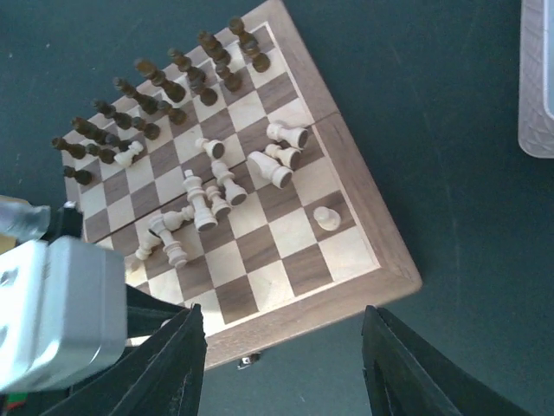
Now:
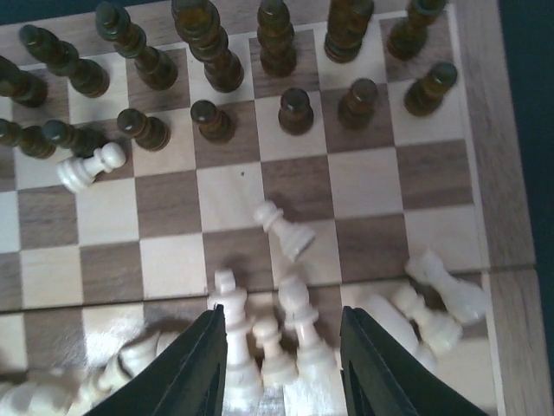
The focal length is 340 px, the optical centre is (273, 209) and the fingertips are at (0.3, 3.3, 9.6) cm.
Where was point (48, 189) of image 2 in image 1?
[115, 175]
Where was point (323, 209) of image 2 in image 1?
[230, 130]
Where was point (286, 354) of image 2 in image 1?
[223, 200]
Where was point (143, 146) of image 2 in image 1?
[148, 137]
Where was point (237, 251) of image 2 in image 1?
[196, 166]
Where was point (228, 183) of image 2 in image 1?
[188, 138]
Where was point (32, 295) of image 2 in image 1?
[113, 225]
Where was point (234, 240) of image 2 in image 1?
[194, 161]
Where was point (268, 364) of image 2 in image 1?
[214, 205]
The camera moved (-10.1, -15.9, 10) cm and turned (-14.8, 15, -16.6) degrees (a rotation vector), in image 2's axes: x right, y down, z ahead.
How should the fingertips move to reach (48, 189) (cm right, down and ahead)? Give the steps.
Match in image 1: (115, 175)
Lens distortion: small
Without the rotation = (115, 175) rotated by (14.8, -15, 16.6) degrees = (5, -6)
Parallax in y = -6 - 189 = -195 px
Pixels from centre = -6 - 209 = -215 px
Depth = (focal length × move down - pixels from centre × move ahead) / parallax = (340 × (-15.9) - (-215) × 10) / (-195) = (-5406 - (-2150)) / (-195) = -3256 / (-195) = 16.7 cm
Right of the camera = (x - centre x) × depth / focal length = (48 - 273) × 16.7 / 340 = -11.1 cm
Down from the camera = (y - centre y) × depth / focal length = (189 - 209) × 16.7 / 340 = -1.0 cm
Offset = (right, down, depth) - fingertips = (-11.1, -1.0, 16.7) - (0.3, 3.3, 9.6) = (-11.4, -4.3, 7.1) cm
Between the fingers? no
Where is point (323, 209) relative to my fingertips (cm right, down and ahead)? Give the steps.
Match in image 1: (230, 130)
Lens distortion: small
Without the rotation = (230, 130) rotated by (14.8, -15, 16.6) degrees = (169, -5)
Parallax in y = -5 - 209 = -214 px
Pixels from centre = -5 - 209 = -214 px
Depth = (focal length × move down - pixels from centre × move ahead) / parallax = (340 × (-15.9) - (-214) × 10) / (-214) = (-5406 - (-2140)) / (-214) = -3266 / (-214) = 15.3 cm
Right of the camera = (x - centre x) × depth / focal length = (323 - 273) × 15.3 / 340 = 2.2 cm
Down from the camera = (y - centre y) × depth / focal length = (209 - 209) × 15.3 / 340 = 0.0 cm
Offset = (right, down, depth) - fingertips = (2.2, 0.0, 15.3) - (0.3, 3.3, 9.6) = (1.9, -3.3, 5.7) cm
Between the fingers? no
